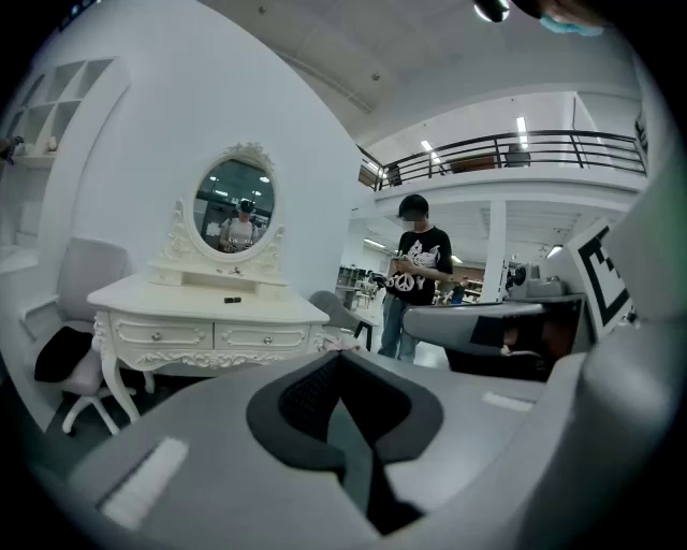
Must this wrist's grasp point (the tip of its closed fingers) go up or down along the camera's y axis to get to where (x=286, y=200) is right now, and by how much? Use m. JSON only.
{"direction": "up", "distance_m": 0.518}

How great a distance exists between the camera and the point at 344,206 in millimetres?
1267

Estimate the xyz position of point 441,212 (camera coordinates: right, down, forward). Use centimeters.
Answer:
(216.8, -130.5, 308.0)

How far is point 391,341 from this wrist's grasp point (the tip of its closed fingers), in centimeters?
134.8

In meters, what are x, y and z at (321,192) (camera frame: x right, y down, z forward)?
(-0.149, -0.584, 1.116)

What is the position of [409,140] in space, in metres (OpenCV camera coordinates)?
(1.767, -3.451, 3.361)

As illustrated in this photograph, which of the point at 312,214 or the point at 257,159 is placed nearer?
the point at 257,159

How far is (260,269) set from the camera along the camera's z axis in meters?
0.910

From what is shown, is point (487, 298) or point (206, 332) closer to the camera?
point (206, 332)

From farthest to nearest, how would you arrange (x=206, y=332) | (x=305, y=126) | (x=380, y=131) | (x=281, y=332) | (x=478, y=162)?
(x=380, y=131)
(x=478, y=162)
(x=305, y=126)
(x=281, y=332)
(x=206, y=332)

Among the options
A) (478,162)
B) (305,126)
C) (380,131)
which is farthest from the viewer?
(380,131)

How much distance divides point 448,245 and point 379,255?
430.3cm

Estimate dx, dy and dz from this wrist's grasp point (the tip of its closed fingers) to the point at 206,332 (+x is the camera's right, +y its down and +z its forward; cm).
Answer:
(-49.7, 16.5, 35.7)

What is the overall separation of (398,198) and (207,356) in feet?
13.170

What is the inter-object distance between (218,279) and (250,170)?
667mm

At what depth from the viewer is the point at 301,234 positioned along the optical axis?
107.5 centimetres

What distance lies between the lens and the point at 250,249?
0.852 m

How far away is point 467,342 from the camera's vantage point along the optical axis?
8.6 centimetres

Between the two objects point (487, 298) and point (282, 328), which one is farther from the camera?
point (487, 298)

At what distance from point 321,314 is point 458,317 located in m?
0.740

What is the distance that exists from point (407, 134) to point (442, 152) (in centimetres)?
108.0

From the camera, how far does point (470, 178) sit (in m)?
2.242

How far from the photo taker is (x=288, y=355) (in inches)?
25.75

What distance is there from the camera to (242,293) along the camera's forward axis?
0.771 m

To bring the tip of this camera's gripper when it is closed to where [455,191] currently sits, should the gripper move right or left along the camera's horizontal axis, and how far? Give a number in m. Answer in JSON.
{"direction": "right", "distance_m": 2.144}

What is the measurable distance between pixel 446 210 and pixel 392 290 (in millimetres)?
2860

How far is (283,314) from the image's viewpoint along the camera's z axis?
664 millimetres
